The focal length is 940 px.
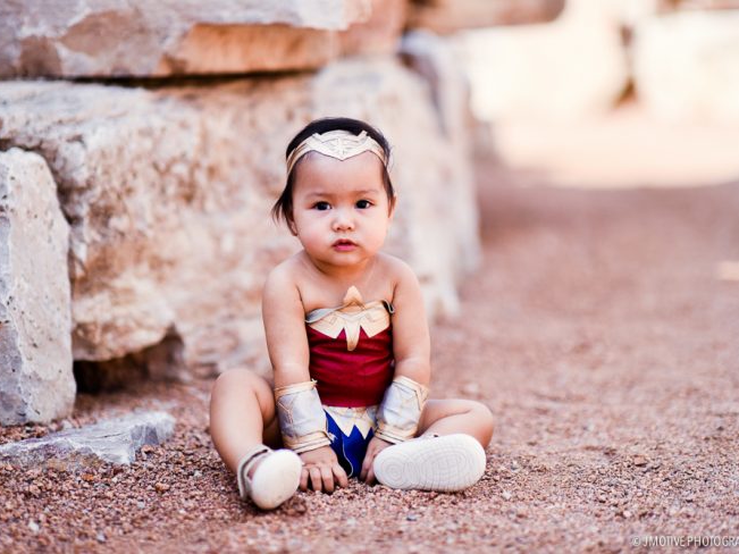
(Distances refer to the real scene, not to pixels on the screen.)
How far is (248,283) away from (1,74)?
1125 millimetres

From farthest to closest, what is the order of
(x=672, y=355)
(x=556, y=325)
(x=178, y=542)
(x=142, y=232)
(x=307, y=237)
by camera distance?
(x=556, y=325)
(x=672, y=355)
(x=142, y=232)
(x=307, y=237)
(x=178, y=542)

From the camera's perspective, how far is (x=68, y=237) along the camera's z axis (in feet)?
9.71

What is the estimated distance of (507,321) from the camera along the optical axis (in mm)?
4607

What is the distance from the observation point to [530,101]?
1306cm

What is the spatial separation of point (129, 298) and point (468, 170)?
3.63 metres

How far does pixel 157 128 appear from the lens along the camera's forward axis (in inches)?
127

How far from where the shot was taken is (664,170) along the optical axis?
8.80 m

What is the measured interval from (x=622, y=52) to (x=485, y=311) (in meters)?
8.79

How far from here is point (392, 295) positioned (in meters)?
2.60

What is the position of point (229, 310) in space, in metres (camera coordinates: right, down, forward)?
(-0.52, 0.13, 3.51)

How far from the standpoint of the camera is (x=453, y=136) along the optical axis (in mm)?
5856

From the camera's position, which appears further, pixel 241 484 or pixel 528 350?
pixel 528 350

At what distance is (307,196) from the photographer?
247cm

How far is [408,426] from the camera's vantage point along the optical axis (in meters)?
2.52

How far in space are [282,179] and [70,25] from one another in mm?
964

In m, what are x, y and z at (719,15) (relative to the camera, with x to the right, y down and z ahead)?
(4.43, -3.32, 11.98)

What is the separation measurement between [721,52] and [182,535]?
11077 millimetres

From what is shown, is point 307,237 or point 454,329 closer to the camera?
point 307,237

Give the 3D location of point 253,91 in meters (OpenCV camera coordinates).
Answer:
(-0.45, -0.72, 3.65)

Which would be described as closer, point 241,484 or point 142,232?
point 241,484

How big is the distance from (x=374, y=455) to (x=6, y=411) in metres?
1.03

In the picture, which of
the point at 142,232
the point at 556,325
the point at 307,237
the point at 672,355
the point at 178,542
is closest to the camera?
the point at 178,542
